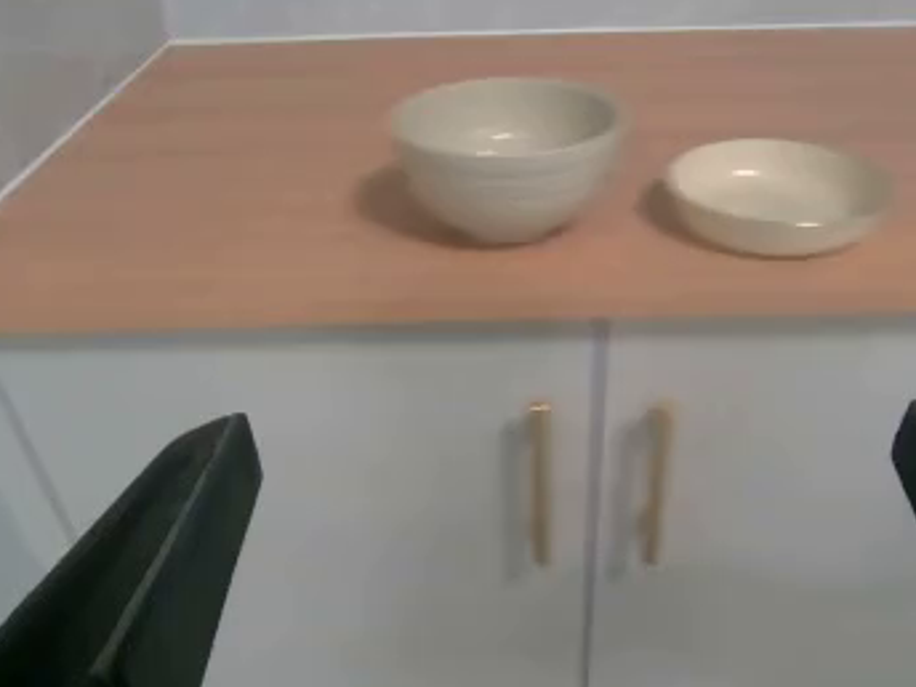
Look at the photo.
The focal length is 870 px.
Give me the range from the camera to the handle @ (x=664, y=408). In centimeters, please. 56.4cm
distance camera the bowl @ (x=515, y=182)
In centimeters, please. 48.4cm
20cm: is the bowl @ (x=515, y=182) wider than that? No
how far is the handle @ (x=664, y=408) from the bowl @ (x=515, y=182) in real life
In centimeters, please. 17.4cm
